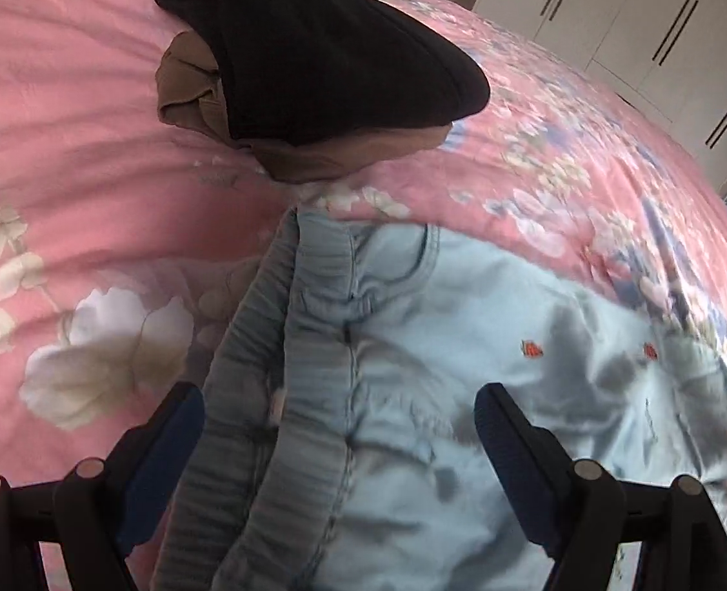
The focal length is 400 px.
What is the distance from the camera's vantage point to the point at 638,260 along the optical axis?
0.370 m

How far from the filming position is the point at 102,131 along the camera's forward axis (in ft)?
0.696

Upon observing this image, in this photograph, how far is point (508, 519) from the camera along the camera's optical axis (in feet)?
0.475

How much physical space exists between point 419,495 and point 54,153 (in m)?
0.275

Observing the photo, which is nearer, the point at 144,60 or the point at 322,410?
the point at 322,410

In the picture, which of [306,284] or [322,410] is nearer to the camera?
[322,410]

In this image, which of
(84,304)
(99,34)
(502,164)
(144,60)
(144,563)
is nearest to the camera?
(144,563)

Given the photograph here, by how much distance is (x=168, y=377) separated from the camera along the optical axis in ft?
0.513

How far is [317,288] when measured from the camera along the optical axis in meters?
0.186

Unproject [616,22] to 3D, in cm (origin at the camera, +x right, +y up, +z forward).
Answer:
(151.0, 156.5, 153.3)

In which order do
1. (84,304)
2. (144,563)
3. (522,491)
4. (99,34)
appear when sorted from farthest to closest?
(99,34) → (84,304) → (144,563) → (522,491)

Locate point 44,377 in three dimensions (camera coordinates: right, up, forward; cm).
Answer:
(-14.1, -3.8, 13.1)

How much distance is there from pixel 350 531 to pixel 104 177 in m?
0.228

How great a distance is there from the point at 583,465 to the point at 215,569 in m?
0.126

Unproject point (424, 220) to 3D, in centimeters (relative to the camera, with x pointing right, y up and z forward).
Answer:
(4.2, 5.1, 26.7)

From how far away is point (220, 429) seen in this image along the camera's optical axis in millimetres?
145

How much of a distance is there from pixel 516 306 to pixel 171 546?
221 millimetres

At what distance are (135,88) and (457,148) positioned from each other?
0.297 m

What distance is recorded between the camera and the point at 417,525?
0.137m

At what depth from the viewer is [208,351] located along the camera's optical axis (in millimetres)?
171

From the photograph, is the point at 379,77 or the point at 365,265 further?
the point at 379,77

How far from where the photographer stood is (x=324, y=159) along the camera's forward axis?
270mm

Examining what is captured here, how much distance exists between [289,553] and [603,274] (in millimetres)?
347
